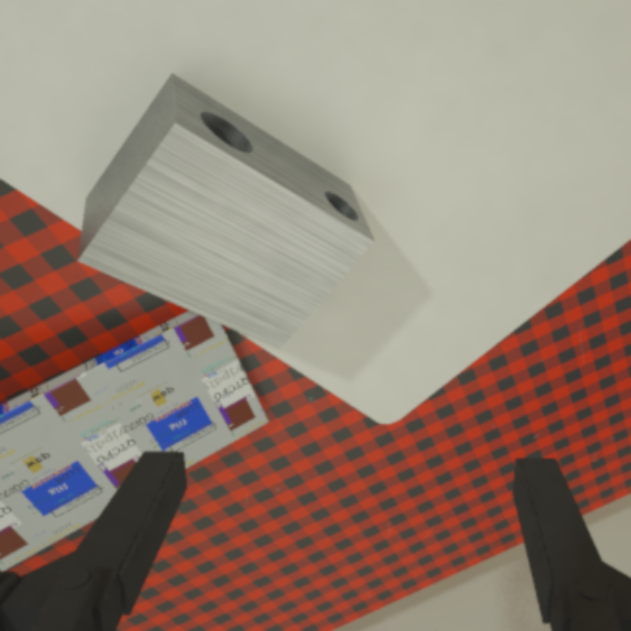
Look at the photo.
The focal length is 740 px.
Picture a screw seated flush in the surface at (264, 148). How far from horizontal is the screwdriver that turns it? Around 0 deg.
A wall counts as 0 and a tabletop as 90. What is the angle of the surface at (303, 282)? Around 90 deg.
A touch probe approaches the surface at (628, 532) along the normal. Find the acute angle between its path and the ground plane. Around 0 deg.
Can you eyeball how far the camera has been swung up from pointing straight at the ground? Around 40 deg.
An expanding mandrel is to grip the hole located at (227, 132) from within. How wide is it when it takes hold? Around 23 mm.
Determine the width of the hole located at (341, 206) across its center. Around 17 mm.
